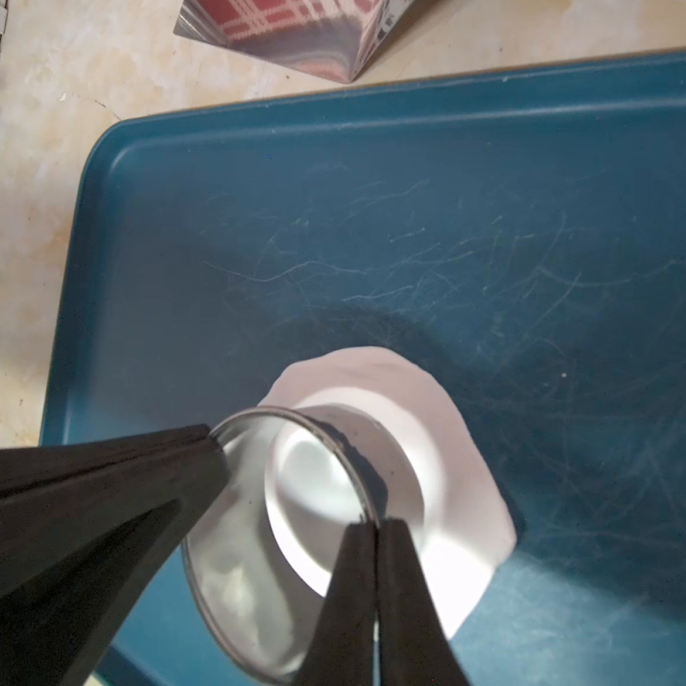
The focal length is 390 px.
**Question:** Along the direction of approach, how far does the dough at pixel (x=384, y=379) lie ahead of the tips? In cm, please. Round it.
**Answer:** 6 centimeters

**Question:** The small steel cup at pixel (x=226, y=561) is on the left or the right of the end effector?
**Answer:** Left

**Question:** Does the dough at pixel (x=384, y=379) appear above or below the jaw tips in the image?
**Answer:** Above

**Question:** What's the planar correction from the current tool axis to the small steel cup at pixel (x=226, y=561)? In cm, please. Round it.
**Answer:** Left 5 centimeters; down 3 centimeters

